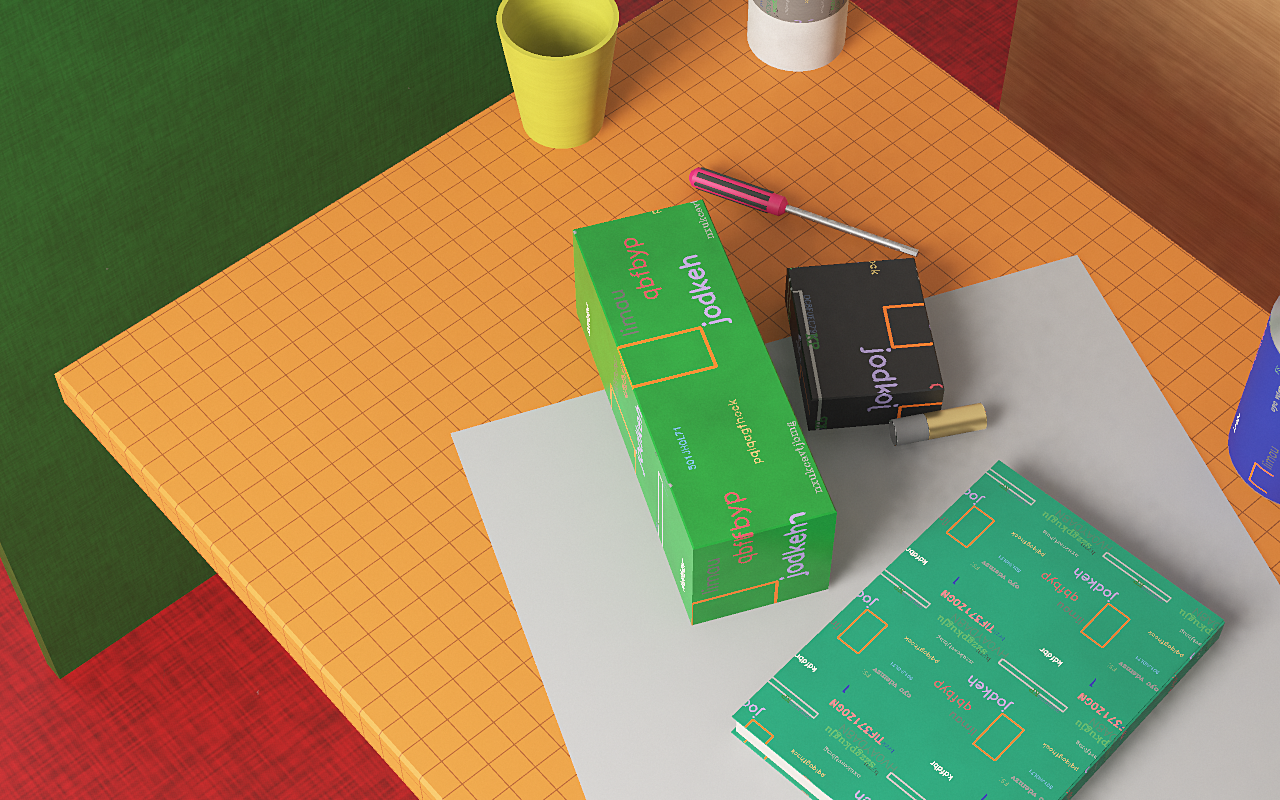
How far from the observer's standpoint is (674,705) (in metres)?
1.09

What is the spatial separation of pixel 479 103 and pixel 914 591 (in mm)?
748

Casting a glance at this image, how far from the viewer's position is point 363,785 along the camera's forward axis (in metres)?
1.77

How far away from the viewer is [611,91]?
134.0 cm

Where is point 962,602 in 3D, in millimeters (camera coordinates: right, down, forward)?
(160, 100, 1105)

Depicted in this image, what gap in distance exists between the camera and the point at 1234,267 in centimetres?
170.5

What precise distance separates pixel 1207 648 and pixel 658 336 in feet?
1.03

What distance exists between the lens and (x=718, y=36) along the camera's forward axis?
53.81 inches

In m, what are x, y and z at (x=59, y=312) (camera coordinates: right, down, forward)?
(-0.403, -0.061, 1.552)

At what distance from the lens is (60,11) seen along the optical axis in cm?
137.9

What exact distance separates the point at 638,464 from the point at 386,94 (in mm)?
584

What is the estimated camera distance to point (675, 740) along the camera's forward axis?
1.08m

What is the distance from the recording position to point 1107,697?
1.07 meters

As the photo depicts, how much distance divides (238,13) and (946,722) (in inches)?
28.33

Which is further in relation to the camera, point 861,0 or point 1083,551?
point 861,0

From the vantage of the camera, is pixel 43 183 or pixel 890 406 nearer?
pixel 890 406

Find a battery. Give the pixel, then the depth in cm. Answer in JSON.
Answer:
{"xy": [937, 424], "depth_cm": 117.4}
